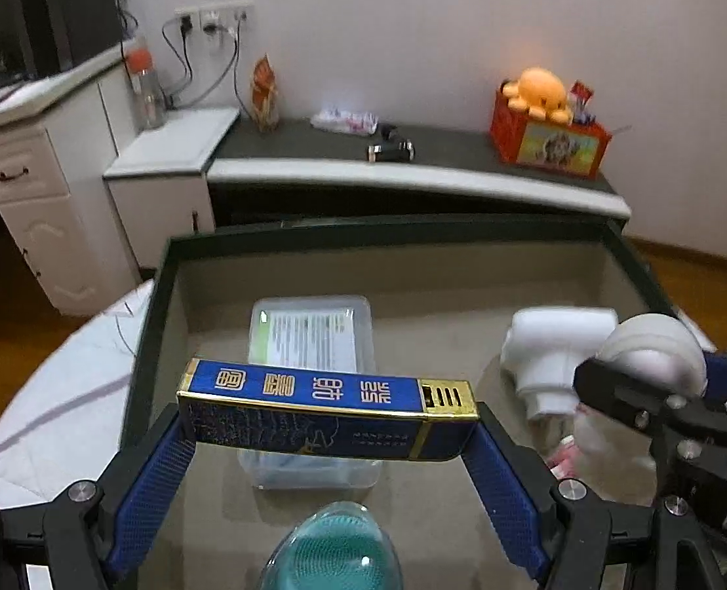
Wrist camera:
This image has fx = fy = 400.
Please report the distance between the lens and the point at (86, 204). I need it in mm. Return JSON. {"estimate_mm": 824}
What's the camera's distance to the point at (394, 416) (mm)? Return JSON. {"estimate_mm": 95}
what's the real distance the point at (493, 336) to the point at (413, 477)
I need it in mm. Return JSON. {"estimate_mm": 99}
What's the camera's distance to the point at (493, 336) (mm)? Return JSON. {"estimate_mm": 232}
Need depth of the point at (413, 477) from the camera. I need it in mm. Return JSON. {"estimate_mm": 172}
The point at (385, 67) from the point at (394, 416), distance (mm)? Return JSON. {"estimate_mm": 1196}
